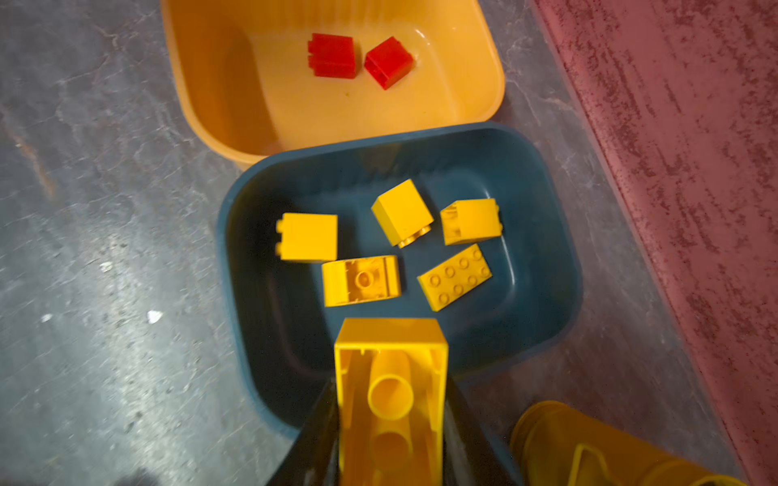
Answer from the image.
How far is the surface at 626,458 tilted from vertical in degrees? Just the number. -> 1
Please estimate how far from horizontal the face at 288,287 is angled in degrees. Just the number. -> 3
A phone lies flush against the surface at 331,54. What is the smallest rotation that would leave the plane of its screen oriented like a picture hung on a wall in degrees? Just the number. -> 89
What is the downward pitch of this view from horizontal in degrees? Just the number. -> 72
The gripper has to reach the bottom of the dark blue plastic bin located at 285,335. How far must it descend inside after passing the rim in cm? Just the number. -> 6.6
